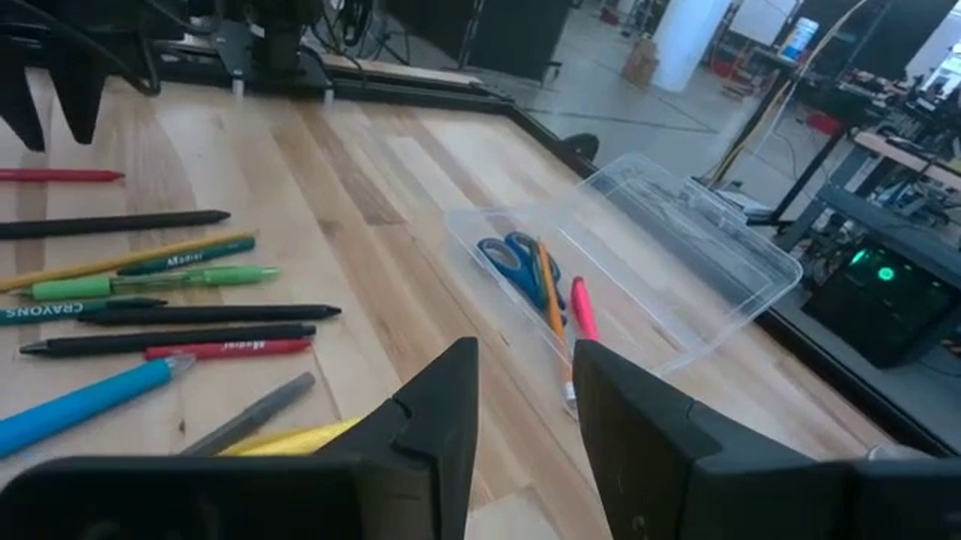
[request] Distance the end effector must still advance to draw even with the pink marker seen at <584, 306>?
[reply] 28.2 centimetres ahead.
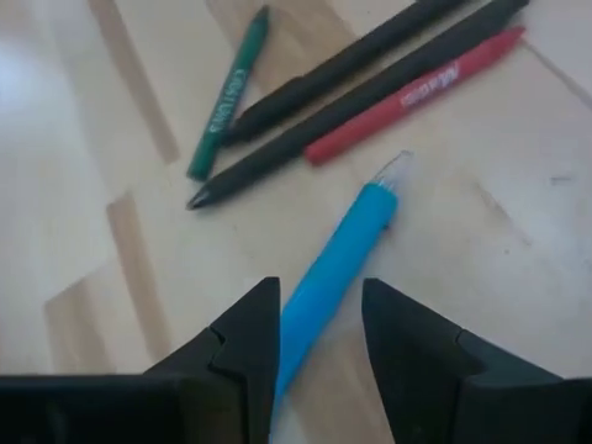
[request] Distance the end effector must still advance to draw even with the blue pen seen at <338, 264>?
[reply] 2.1 centimetres ahead.
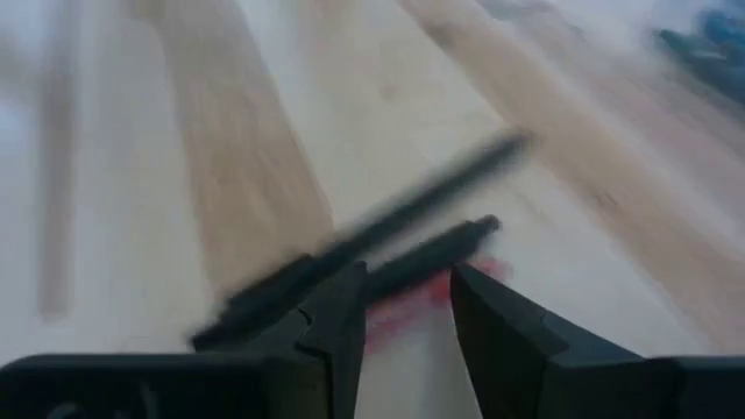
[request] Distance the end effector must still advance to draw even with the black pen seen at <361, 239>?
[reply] 2.4 centimetres ahead.
